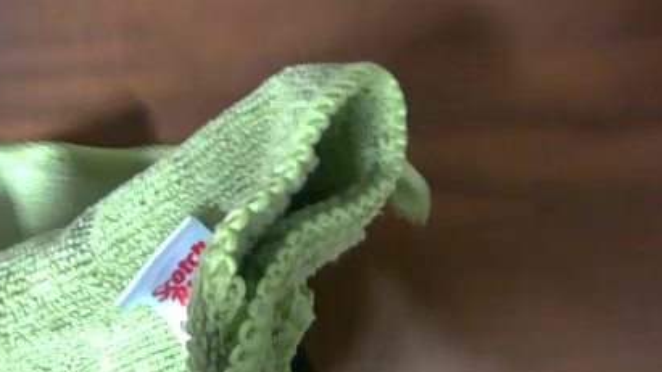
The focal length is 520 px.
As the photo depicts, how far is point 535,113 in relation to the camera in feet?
0.519

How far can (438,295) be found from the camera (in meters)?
0.154

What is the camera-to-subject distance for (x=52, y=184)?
0.571 ft

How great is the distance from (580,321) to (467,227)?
1.44 inches

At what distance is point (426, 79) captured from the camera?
0.164 metres

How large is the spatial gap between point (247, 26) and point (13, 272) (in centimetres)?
10.8

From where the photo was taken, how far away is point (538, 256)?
15.3cm

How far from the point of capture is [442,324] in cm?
15.3

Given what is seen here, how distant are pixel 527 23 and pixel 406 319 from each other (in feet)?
0.306

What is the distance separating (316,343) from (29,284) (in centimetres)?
8.7

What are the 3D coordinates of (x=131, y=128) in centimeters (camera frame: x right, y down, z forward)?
(-7.0, -2.0, 17.5)

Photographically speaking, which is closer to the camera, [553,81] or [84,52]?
[553,81]

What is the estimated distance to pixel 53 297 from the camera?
146 mm

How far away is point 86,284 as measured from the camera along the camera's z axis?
14.6 centimetres

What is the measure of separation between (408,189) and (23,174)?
136 millimetres

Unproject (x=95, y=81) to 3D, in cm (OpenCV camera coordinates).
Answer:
(-8.6, -3.8, 18.0)

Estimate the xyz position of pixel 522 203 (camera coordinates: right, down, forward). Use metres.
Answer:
(0.053, 0.005, 0.155)

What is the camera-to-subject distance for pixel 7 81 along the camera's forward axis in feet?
0.608

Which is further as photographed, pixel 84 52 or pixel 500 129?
pixel 84 52

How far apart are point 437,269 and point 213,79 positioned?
0.307ft
